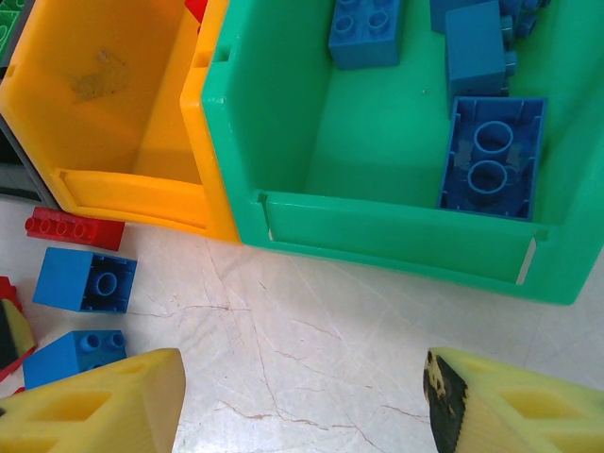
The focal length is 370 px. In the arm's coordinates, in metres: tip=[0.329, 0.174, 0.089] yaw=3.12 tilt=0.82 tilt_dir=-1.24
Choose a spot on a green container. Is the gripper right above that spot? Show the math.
Green container: at (377, 230)
Where the gripper would land: (365, 356)
Offset right in the picture ≈ 0.016 m
Offset up in the picture ≈ 0.042 m
Picture right, in the arm's axes = (cos(yaw), sin(yaw)) = (cos(3.12), sin(3.12)) = (-1.000, 0.022)
Picture up, in the arm's axes = (-sin(yaw), cos(yaw)) = (-0.022, -1.000)
Move = offset right × picture right + offset up × picture up = 0.016 × (-1.000, 0.022) + 0.042 × (-0.022, -1.000) = (-0.017, -0.042) m
Target = tip + move = (0.329, 0.174) + (-0.017, -0.042) = (0.312, 0.132) m
Length of the move = √((-0.017)² + (-0.042)²) = 0.045 m
Lined up (within 0.02 m)? 0.045 ≥ 0.02, so no
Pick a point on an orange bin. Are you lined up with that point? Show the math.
Orange bin: at (123, 184)
Where the gripper would land: (365, 356)
Offset right in the picture ≈ -0.100 m
Offset up in the picture ≈ 0.078 m
Picture right, in the arm's axes = (cos(yaw), sin(yaw)) = (cos(3.12), sin(3.12)) = (-1.000, 0.022)
Picture up, in the arm's axes = (-sin(yaw), cos(yaw)) = (-0.022, -1.000)
Move = offset right × picture right + offset up × picture up = -0.100 × (-1.000, 0.022) + 0.078 × (-0.022, -1.000) = (0.098, -0.080) m
Target = tip + move = (0.329, 0.174) + (0.098, -0.080) = (0.427, 0.094) m
Length of the move = √(0.098² + (-0.080)²) = 0.127 m
Lined up (within 0.02 m)? 0.127 ≥ 0.02, so no
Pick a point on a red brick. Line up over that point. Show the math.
Red brick: at (75, 228)
Where the gripper would land: (365, 356)
Offset right in the picture ≈ -0.164 m
Offset up in the picture ≈ 0.071 m
Picture right, in the arm's axes = (cos(yaw), sin(yaw)) = (cos(3.12), sin(3.12)) = (-1.000, 0.022)
Picture up, in the arm's axes = (-sin(yaw), cos(yaw)) = (-0.022, -1.000)
Move = offset right × picture right + offset up × picture up = -0.164 × (-1.000, 0.022) + 0.071 × (-0.022, -1.000) = (0.162, -0.075) m
Target = tip + move = (0.329, 0.174) + (0.162, -0.075) = (0.491, 0.099) m
Length of the move = √(0.162² + (-0.075)²) = 0.179 m
Lined up before moving (within 0.02 m)? 0.179 ≥ 0.02, so no
